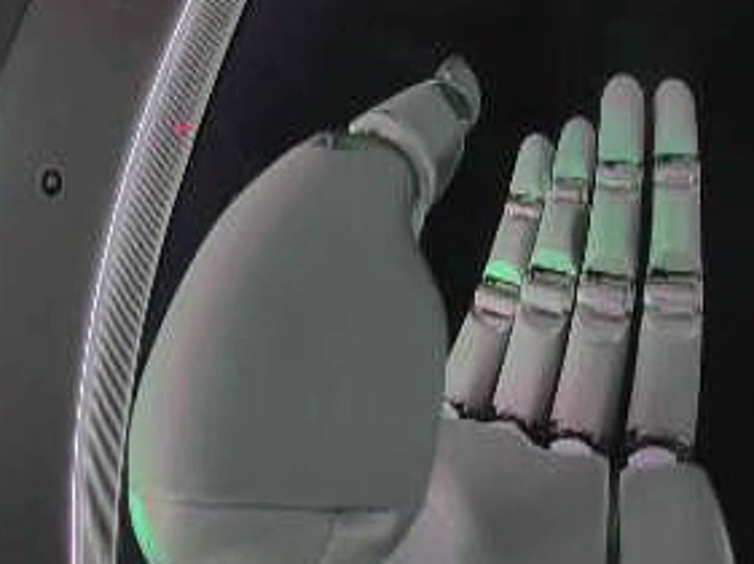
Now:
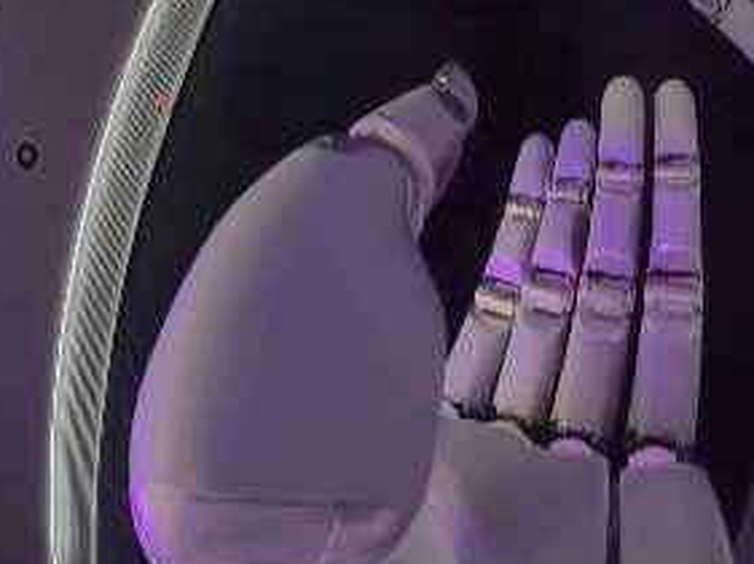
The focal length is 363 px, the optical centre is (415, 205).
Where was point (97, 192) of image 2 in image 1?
[122, 216]
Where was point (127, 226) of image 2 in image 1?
[151, 251]
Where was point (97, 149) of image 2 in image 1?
[122, 174]
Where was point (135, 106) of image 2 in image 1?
[160, 131]
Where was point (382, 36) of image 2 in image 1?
[404, 62]
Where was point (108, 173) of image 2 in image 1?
[132, 198]
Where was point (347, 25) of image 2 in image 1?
[368, 52]
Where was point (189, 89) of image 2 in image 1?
[212, 116]
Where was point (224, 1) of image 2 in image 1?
[245, 28]
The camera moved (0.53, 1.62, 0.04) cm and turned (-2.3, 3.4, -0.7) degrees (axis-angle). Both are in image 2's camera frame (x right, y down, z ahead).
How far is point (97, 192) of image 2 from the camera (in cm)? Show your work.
Same point in image 1: (122, 216)
Lens distortion: too large to triangulate
Depth by eye ≈ 104.7 cm
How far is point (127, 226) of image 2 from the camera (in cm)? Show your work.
Same point in image 1: (151, 251)
Lens distortion: too large to triangulate
Depth by eye ≈ 113.2 cm
